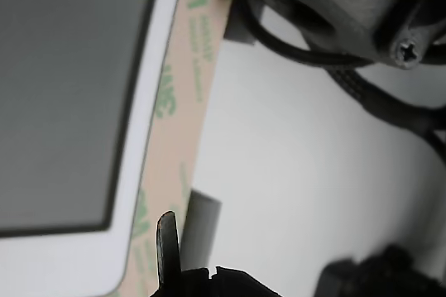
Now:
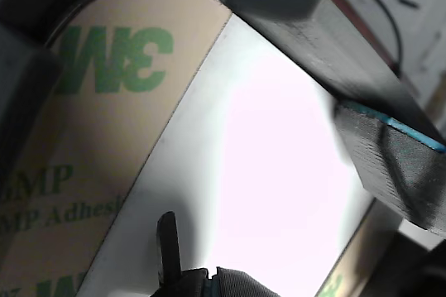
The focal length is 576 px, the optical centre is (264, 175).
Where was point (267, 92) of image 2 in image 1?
out of view
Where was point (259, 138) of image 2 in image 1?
out of view
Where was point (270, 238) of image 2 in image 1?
out of view
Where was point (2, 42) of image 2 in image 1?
out of view
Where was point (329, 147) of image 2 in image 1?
out of view
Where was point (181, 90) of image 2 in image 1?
out of view
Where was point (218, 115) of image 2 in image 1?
out of view
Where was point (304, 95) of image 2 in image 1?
out of view
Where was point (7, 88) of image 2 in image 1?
out of view
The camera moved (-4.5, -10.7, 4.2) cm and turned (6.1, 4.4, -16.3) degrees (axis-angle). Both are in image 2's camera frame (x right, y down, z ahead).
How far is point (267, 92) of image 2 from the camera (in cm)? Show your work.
Same point in image 1: out of view, so can't triangulate
Depth ≈ 12.6 cm
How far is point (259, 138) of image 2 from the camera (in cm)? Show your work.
Same point in image 1: out of view, so can't triangulate
Depth ≈ 13.1 cm
